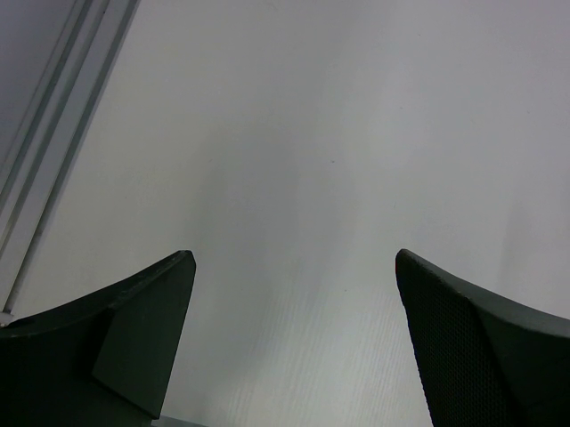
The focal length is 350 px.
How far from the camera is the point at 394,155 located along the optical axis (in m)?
0.410

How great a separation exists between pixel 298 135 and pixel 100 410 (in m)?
0.353

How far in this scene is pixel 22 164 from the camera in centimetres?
37.9

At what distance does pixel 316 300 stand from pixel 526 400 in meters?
0.315

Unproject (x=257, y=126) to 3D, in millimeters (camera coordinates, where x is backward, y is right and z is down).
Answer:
(-398, -36, -100)

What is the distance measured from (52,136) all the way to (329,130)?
311 millimetres

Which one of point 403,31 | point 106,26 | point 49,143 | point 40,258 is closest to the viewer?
point 40,258

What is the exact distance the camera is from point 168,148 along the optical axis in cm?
38.4

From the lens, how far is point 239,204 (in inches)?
15.02

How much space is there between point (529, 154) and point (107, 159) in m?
0.501

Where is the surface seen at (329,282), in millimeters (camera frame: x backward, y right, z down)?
(-378, 43, 74)

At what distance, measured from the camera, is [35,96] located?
392 millimetres

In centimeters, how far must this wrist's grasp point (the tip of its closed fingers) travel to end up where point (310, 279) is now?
23.4

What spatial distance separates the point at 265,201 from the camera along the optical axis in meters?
0.385

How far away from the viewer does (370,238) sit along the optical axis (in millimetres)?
391

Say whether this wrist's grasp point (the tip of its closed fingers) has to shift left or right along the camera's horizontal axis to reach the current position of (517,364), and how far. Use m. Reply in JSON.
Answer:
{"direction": "right", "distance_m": 0.043}

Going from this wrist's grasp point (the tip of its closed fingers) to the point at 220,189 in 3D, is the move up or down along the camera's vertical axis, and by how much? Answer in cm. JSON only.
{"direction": "up", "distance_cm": 4.7}

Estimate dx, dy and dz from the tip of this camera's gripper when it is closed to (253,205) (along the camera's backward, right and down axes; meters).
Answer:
(-0.233, -0.041, -0.028)

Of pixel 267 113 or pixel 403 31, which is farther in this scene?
pixel 403 31

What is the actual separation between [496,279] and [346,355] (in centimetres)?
19.7

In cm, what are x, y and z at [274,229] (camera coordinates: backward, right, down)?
(-38.1, -1.6, 1.6)

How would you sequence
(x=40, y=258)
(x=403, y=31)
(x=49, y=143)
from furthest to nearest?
(x=403, y=31) → (x=49, y=143) → (x=40, y=258)

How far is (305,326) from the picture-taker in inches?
14.49

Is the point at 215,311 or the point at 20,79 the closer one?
the point at 215,311

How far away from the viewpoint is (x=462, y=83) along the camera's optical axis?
43.7 cm

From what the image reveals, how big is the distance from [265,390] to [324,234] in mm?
174

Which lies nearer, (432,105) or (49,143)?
(49,143)
